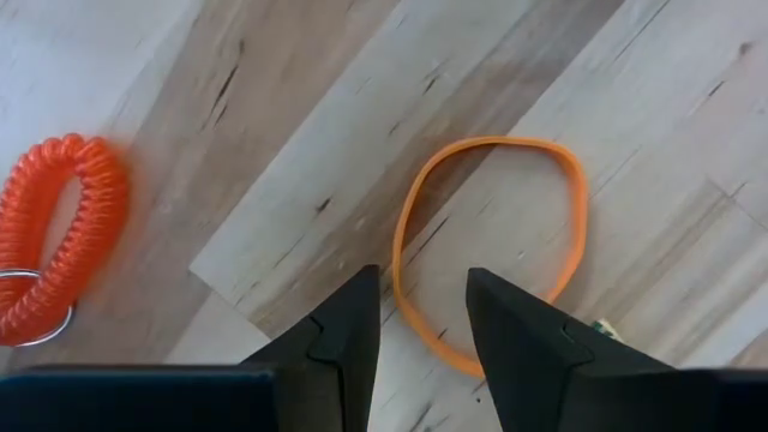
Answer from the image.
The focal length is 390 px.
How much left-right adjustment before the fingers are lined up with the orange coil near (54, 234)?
Left 4.1in
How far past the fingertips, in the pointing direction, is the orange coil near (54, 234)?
0.2in
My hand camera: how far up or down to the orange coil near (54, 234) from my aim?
Up 0.5in
